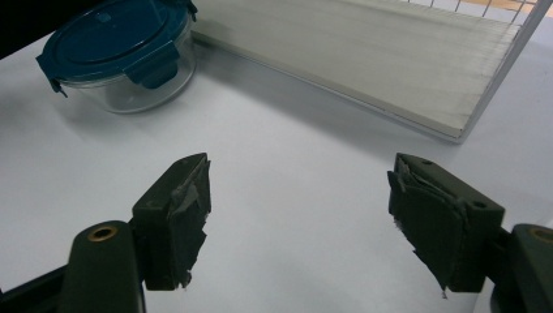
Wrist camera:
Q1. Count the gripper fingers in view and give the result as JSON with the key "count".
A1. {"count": 2}

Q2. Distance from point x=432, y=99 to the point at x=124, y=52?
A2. Approx. 268 millimeters.

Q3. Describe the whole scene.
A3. Two dark, worn gripper fingers reach in from the bottom corners over a smooth white surface. A clear round container with a blue clip-on lid sits at the upper left, and a long, flat, off-white panel lies along the upper right. Part of a wire grid shows in the top right corner.

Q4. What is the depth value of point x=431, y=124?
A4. Approx. 227 millimeters.

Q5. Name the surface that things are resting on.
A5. A smooth white tabletop

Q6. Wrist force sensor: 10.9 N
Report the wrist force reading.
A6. 10.9 N

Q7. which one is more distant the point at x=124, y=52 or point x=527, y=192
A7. The point at x=124, y=52.

